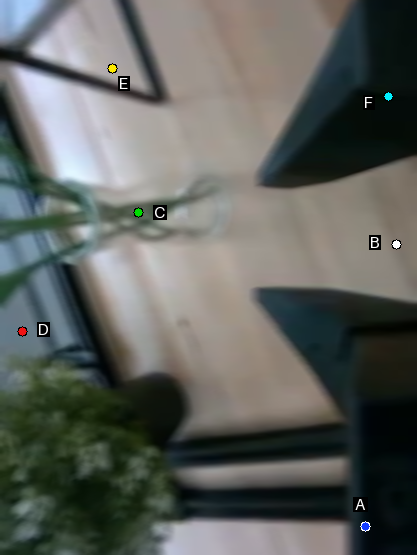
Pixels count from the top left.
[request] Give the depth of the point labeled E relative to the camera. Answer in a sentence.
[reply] The camera sees the point labeled E at a depth of 0.338 meters.
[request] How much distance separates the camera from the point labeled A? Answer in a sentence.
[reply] The distance between the lens and the point labeled A is 0.034 meters.
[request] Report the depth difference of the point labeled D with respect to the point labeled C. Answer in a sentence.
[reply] The range offset of the point labeled D beyond the point labeled C is 0.224 meters.
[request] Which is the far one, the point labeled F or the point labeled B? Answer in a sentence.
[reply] When the point labeled F and the point labeled B are compared by camera distance, the farther is the point labeled B.
